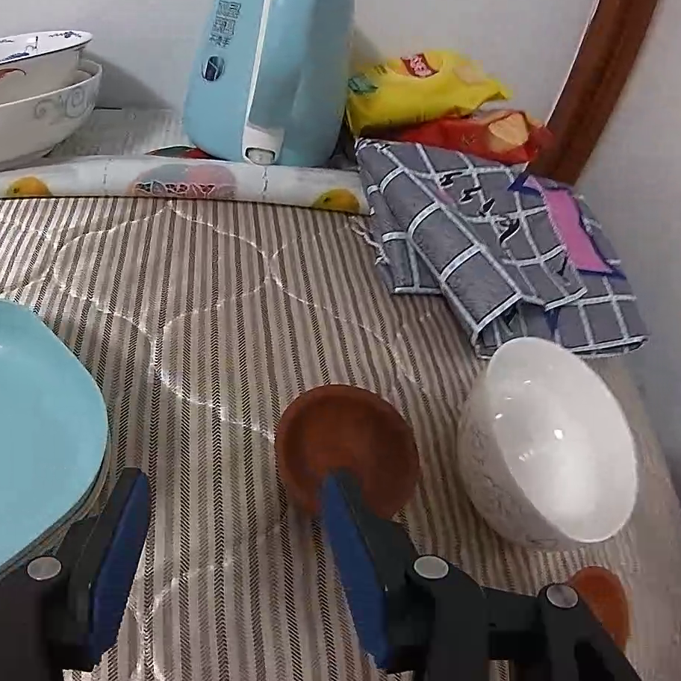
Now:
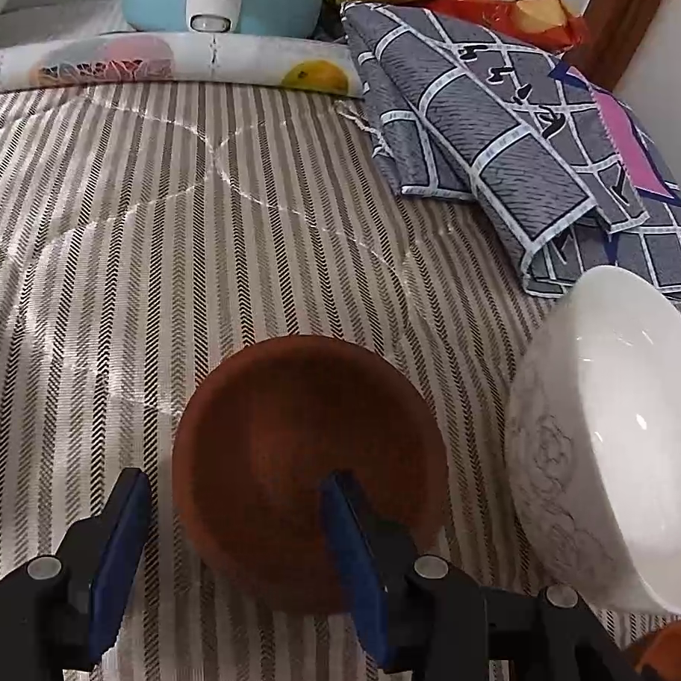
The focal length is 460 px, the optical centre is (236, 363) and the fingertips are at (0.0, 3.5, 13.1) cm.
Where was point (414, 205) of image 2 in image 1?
[403, 300]
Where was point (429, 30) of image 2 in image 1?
[419, 163]
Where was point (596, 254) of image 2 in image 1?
[539, 324]
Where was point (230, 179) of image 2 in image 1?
[281, 283]
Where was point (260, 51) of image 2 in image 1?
[298, 182]
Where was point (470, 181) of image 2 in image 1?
[439, 283]
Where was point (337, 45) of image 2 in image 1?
[352, 175]
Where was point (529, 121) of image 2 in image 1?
[484, 236]
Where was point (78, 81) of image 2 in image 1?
[164, 195]
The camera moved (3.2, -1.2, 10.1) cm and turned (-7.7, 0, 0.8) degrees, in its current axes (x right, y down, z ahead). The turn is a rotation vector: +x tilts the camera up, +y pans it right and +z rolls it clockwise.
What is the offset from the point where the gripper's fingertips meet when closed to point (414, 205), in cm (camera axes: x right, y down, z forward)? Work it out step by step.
Same point in image 1: (403, 300)
Lens distortion: too large to triangulate
Estimated depth ≈ 20.3 cm
Right of the camera ≈ 8.6 cm
Down from the camera ≈ -7.7 cm
From the fingertips = (right, down, depth) - fingertips = (8.6, -7.7, 20.3) - (0.0, 3.5, 13.1) = (8.6, -11.2, 7.2) cm
Is that point where the fingertips would close? no
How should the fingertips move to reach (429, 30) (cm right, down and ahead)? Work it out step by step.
Same point in image 1: (419, 163)
Lens distortion: too large to triangulate
Estimated depth ≈ 19.1 cm
Right of the camera ≈ 10.9 cm
Down from the camera ≈ -18.8 cm
From the fingertips = (right, down, depth) - fingertips = (10.9, -18.8, 19.1) - (0.0, 3.5, 13.1) = (10.9, -22.3, 6.0) cm
Is that point where the fingertips would close? no
